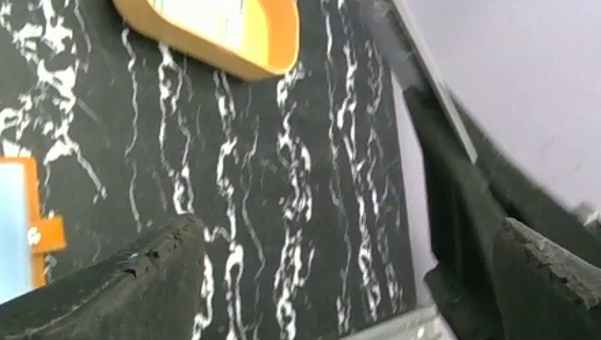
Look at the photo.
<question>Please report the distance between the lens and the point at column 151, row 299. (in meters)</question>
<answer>Around 0.11 m.</answer>
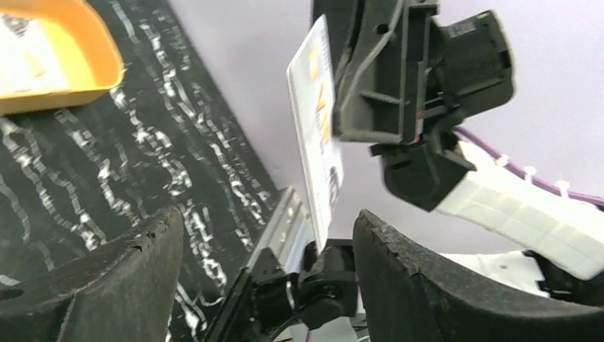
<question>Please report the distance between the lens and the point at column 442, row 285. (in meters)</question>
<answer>Around 0.08 m.</answer>
